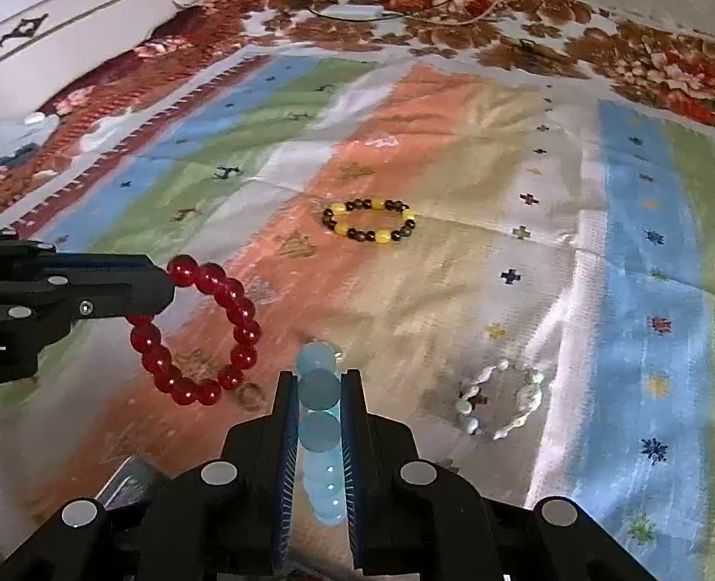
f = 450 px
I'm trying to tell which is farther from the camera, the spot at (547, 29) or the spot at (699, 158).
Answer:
The spot at (547, 29).
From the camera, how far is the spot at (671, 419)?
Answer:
26.4 centimeters.
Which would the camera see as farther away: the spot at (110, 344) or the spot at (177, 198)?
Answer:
The spot at (177, 198).
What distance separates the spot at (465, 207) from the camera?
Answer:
43.3 centimeters.
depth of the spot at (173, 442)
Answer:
27.8 centimeters.
